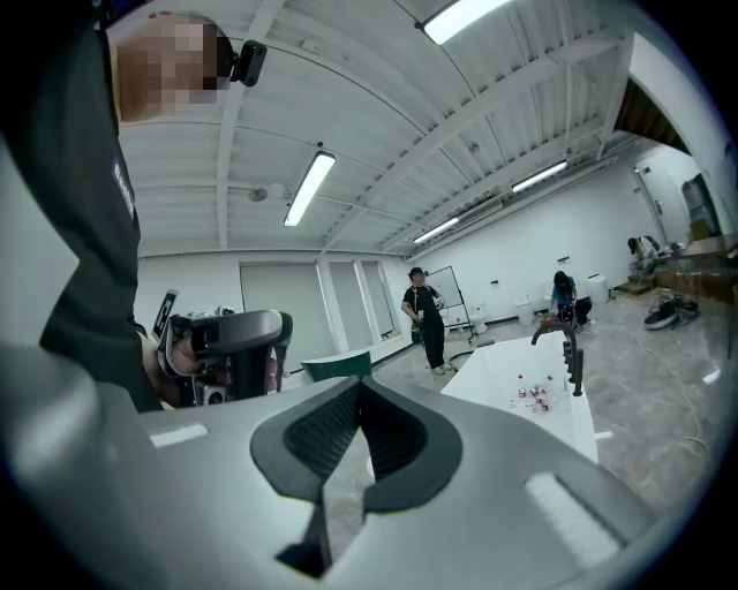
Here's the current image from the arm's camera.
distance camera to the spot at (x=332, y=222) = 320 cm
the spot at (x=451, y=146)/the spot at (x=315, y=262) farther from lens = the spot at (x=315, y=262)
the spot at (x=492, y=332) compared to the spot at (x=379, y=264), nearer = the spot at (x=492, y=332)
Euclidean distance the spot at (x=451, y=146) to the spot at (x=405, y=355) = 431 cm
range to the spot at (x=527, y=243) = 333 cm
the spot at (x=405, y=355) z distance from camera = 419 cm
